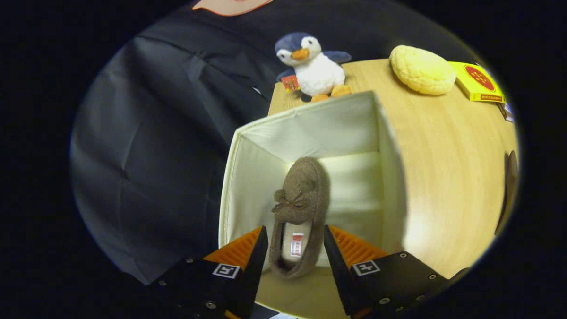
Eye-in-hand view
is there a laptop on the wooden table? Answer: no, no laptop in view
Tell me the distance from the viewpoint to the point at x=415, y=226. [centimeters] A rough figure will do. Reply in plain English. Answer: Estimated at 17 cm.
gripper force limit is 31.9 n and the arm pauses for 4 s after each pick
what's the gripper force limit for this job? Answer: the gripper force limit is 31.9 n.
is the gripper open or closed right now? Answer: the gripper is open, with a gap between its fingers.
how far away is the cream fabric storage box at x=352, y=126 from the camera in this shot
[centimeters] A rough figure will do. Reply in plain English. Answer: Roughly 19 cm.
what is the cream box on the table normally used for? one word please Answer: storage
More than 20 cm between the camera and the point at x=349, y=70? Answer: Yep
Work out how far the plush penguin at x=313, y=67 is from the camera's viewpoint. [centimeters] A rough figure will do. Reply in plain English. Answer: 28 cm.
